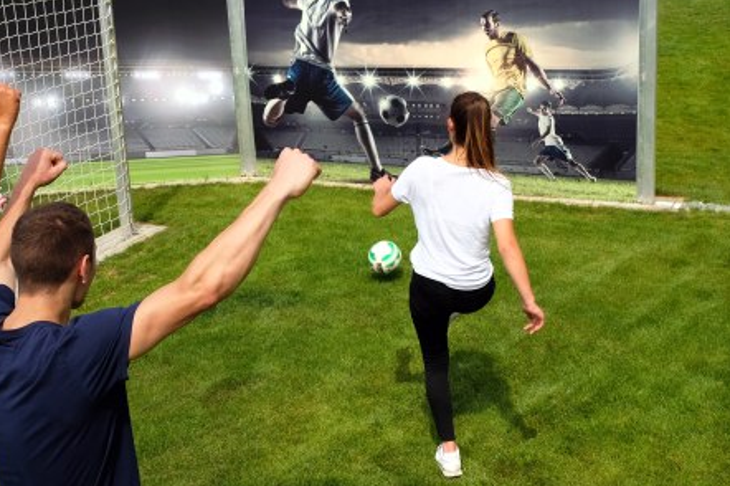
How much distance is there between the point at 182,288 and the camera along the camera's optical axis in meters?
2.91

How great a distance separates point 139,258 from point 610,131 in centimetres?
516

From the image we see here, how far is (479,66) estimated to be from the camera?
11180 millimetres

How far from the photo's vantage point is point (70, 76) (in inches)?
467

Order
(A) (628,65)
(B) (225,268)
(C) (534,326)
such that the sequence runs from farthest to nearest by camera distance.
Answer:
1. (A) (628,65)
2. (C) (534,326)
3. (B) (225,268)

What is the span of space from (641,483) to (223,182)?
26.5 ft

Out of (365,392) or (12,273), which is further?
(365,392)

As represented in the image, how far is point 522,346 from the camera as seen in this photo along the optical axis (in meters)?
7.76

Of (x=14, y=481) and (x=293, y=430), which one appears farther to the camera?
(x=293, y=430)

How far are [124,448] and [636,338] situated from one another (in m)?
5.56

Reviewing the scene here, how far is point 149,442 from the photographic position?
657cm

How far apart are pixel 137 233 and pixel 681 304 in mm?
5789

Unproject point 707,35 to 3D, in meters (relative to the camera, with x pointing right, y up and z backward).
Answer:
(6.47, 3.94, -19.23)

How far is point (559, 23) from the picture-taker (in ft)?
35.0

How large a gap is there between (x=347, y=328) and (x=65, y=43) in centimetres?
705

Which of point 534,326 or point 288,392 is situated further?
point 288,392

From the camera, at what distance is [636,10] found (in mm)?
10317

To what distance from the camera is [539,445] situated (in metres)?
6.38

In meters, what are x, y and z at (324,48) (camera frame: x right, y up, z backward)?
(-0.49, 2.35, -12.00)

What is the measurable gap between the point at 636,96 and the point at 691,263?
6.97ft

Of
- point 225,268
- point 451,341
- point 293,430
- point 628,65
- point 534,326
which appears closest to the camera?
point 225,268

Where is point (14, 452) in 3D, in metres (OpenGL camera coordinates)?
(-1.01, -0.60, -2.85)

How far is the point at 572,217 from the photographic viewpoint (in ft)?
35.4
